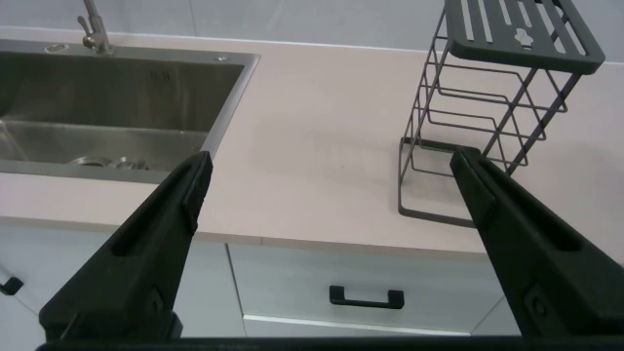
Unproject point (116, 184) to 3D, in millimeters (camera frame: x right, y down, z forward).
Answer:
(-228, 6, 374)

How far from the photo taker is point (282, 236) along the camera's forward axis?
1.080ft

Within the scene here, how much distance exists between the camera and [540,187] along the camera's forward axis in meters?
0.410

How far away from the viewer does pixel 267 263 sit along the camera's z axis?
0.383 m

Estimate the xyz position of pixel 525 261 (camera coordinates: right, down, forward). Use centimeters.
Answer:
(5.8, 2.2, 8.7)

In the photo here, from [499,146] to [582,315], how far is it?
46.7cm

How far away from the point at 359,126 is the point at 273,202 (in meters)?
0.200

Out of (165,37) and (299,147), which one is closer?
(299,147)

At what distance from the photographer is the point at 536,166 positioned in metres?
0.444

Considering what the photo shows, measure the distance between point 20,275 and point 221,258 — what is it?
30.6 centimetres

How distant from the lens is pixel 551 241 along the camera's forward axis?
8.4 cm

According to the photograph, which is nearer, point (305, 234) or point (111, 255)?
point (111, 255)

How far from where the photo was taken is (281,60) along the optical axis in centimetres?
65.1

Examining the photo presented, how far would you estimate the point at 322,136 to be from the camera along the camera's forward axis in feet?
1.519

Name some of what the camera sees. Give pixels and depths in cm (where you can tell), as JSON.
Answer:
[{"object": "drawer handle", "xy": [367, 303]}, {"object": "tabletop", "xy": [323, 185], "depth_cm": 38.7}]

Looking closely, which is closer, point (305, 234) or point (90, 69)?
point (305, 234)

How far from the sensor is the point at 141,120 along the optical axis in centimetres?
69.5

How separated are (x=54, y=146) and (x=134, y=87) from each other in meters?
0.201
